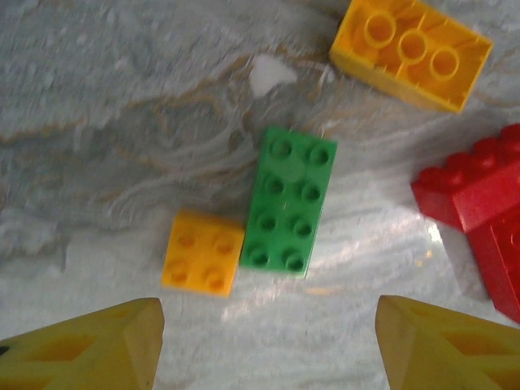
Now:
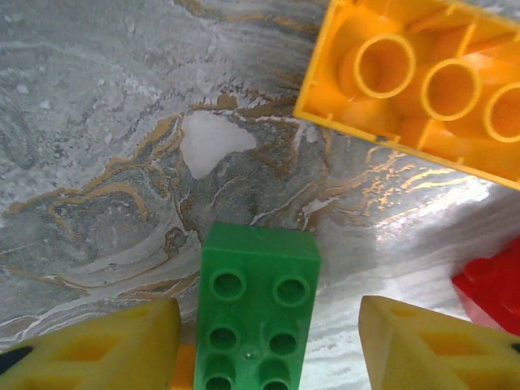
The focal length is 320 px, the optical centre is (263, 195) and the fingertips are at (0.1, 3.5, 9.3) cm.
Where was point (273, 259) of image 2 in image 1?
[310, 138]
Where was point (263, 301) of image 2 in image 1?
[302, 164]
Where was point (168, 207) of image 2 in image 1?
[235, 115]
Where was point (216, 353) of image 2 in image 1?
[268, 201]
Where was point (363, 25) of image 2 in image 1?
[366, 12]
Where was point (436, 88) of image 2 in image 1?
[406, 47]
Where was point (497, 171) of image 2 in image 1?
[437, 93]
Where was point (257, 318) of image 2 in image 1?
[297, 176]
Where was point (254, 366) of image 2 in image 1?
[289, 215]
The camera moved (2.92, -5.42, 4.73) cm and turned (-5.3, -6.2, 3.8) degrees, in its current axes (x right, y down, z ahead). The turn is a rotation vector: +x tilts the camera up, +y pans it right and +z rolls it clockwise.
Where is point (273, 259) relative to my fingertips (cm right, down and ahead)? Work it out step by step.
In image 1: (310, 138)
Lens distortion: small
Without the rotation = (310, 138) rotated by (5.3, 6.2, -3.8) degrees = (342, 101)
Shift in y = 101 - 259 = -158 px
Pixels from centre = 101 - 195 = -94 px
Depth = (focal length * move down - pixels from centre * move ahead) / shift = (320 * (-5.42) - (-94) * 4.73) / (-158) = (-1734.4 - (-444.62)) / (-158) = -1289.78 / (-158) = 8.2 cm
Right of the camera = (x - centre x) * depth / focal length = (273 - 263) * 8.2 / 320 = 0.3 cm
Down from the camera = (y - centre y) * depth / focal length = (259 - 195) * 8.2 / 320 = 1.6 cm
Offset = (right, down, depth) - fingertips = (0.3, 1.6, 8.2) - (0.1, 3.5, 9.3) = (0.2, -1.9, -1.1) cm
Between the fingers? no
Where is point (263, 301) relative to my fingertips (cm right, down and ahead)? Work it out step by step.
In image 1: (302, 164)
Lens distortion: small
Without the rotation = (302, 164) rotated by (5.3, 6.2, -3.8) degrees = (335, 129)
Shift in y = 129 - 301 = -172 px
Pixels from centre = 129 - 195 = -66 px
Depth = (focal length * move down - pixels from centre * move ahead) / shift = (320 * (-5.42) - (-66) * 4.73) / (-172) = (-1734.4 - (-312.18)) / (-172) = -1422.22 / (-172) = 8.3 cm
Right of the camera = (x - centre x) * depth / focal length = (263 - 263) * 8.3 / 320 = 0.0 cm
Down from the camera = (y - centre y) * depth / focal length = (301 - 195) * 8.3 / 320 = 2.7 cm
Offset = (right, down, depth) - fingertips = (0.0, 2.7, 8.3) - (0.1, 3.5, 9.3) = (-0.1, -0.8, -1.0) cm
Between the fingers? maybe
